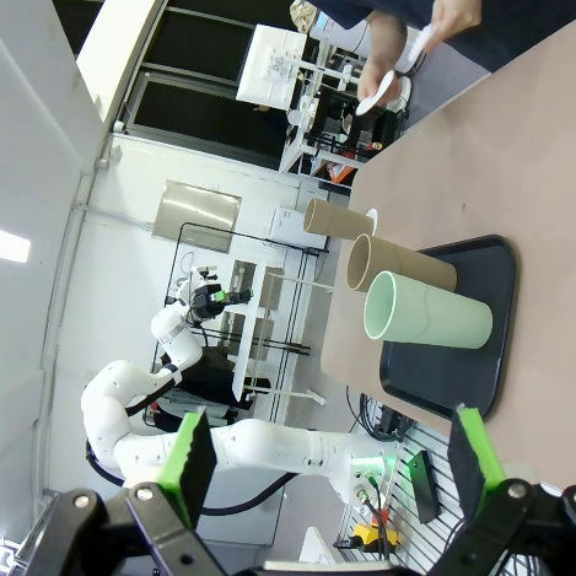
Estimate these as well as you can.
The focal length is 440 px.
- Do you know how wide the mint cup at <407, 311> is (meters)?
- roughly 0.070 meters
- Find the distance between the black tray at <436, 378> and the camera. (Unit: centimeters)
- roughly 66.6 centimeters
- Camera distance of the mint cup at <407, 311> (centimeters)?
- roughly 51.0 centimeters
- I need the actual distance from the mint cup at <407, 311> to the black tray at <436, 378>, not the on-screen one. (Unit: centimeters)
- roughly 21.1 centimeters
